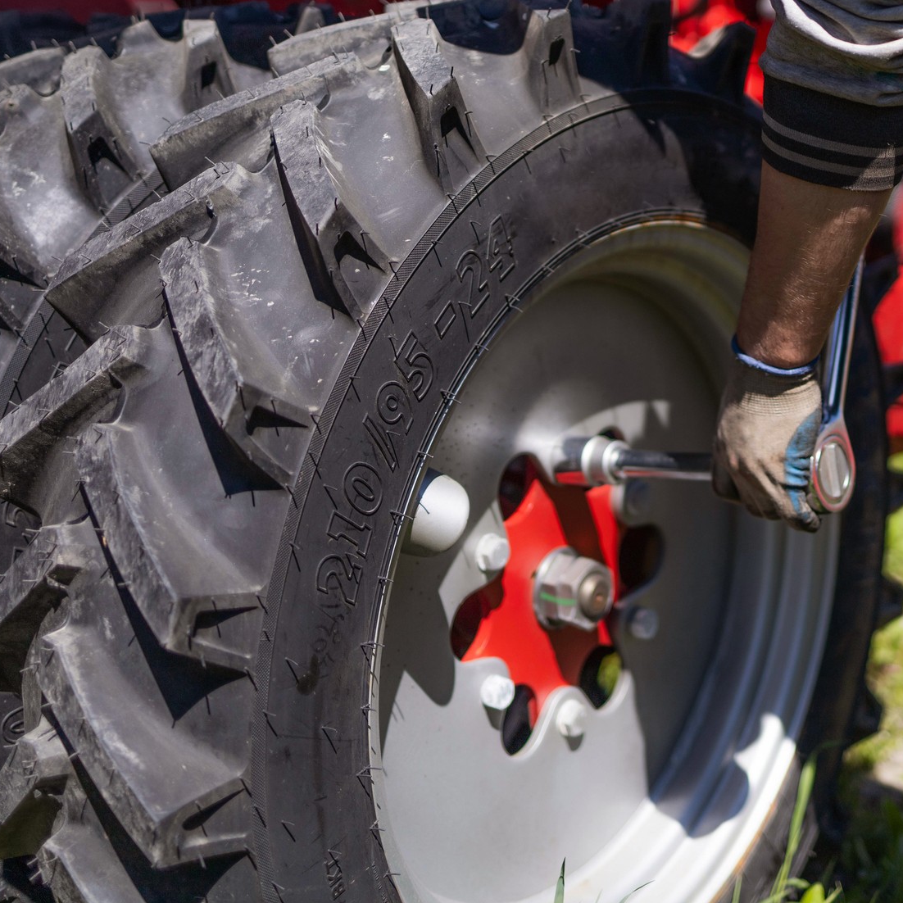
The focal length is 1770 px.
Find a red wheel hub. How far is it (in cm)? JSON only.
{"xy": [515, 588], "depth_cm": 161.3}
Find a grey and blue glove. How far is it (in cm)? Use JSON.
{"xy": [769, 440], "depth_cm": 144.4}
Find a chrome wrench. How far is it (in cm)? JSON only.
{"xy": [700, 464], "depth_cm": 160.2}
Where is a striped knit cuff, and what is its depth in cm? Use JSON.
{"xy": [837, 137], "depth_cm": 129.8}
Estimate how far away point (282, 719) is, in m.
1.249
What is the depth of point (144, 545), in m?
1.194
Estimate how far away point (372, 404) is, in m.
1.294
